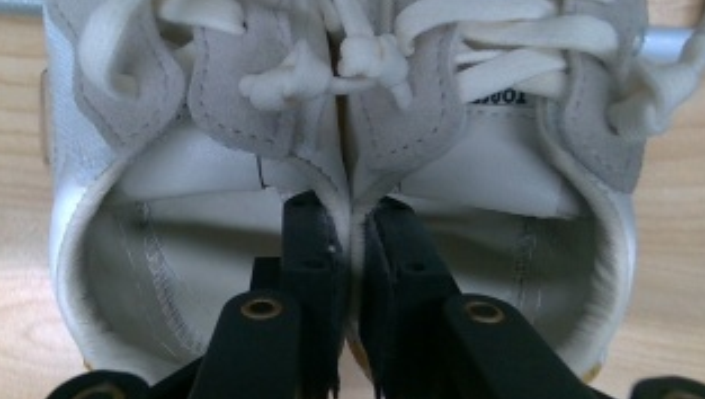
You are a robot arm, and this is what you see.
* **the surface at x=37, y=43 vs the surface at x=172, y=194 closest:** the surface at x=172, y=194
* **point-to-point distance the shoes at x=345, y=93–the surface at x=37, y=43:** 129 mm
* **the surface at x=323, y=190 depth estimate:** 97 mm
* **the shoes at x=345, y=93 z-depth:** 97 mm
